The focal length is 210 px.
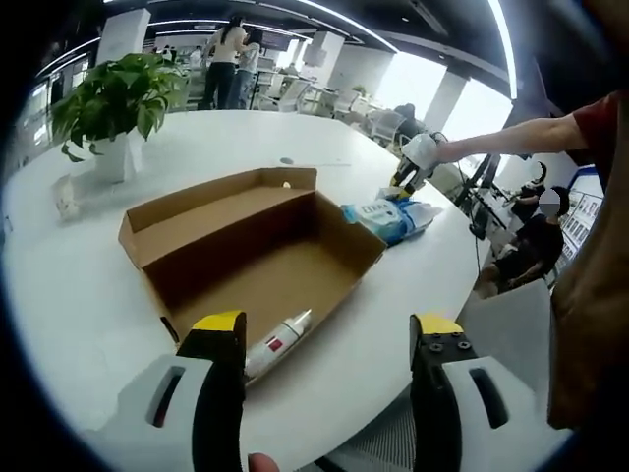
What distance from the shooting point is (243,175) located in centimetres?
39.5

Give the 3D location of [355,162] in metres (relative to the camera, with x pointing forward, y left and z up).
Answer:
(0.754, -0.119, 0.249)

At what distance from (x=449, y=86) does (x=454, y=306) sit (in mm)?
5671

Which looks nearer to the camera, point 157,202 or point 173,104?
point 157,202

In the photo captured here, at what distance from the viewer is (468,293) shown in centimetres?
42.3

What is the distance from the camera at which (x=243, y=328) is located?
0.321 feet

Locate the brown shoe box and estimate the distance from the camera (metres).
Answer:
(251, 251), 0.303 metres

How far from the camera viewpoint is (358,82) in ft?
16.472

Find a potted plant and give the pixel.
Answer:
[118,103]

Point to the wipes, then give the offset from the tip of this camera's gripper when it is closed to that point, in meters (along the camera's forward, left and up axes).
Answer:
(388, 217), offset (0.283, -0.134, 0.073)

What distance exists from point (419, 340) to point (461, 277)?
505mm

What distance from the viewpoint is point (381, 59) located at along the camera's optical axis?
14.169 feet

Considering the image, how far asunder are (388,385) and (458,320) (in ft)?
0.826

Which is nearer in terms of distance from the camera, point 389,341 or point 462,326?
point 389,341

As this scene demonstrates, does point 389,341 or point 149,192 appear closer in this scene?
point 389,341

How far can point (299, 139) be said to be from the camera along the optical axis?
2.496 ft

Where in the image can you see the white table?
(88, 305)

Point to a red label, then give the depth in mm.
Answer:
(278, 342), 210 mm

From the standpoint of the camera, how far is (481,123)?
134.69 inches

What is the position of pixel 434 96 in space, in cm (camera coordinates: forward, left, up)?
(393.2, -281.4, 333.3)

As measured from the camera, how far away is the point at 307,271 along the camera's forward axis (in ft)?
1.084

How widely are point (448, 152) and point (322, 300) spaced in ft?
1.420
